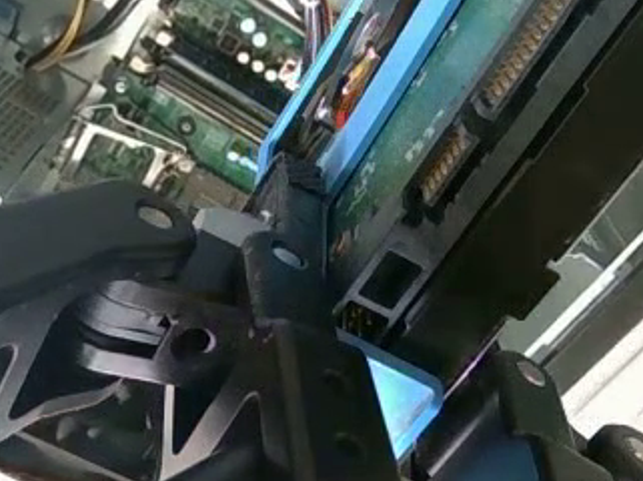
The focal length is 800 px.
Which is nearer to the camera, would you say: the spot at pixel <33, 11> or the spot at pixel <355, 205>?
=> the spot at pixel <355, 205>
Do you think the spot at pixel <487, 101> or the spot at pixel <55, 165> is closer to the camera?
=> the spot at pixel <487, 101>
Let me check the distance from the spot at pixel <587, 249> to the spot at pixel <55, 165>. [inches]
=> 11.4 in
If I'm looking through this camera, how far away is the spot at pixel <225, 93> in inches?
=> 17.8 in
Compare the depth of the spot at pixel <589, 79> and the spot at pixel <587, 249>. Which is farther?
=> the spot at pixel <587, 249>
